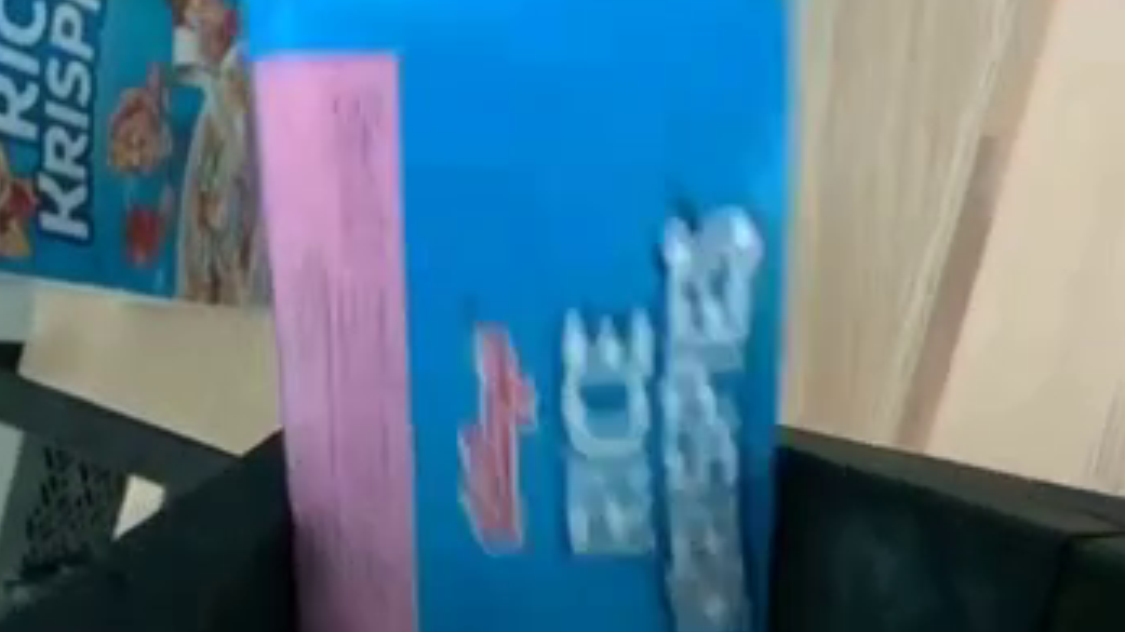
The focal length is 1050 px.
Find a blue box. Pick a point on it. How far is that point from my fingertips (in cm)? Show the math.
Where the fingertips would meet: at (513, 476), depth: about 11.0 cm
Blue box: at (523, 105), depth: about 8.0 cm
Ahead = object depth - fingertip depth = 8.0 - 11.0 = -3.0 cm
Right of the fingertips: about -0.2 cm
Down from the fingertips: about -3.3 cm
Straight-line distance = sqrt(ahead^2 + right^2 + down^2) = sqrt((-3.0)^2 + (-0.2)^2 + (-3.3)^2) = 4.5 cm
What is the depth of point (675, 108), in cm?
8.0
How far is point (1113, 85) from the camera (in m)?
0.320
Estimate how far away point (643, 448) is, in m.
0.085
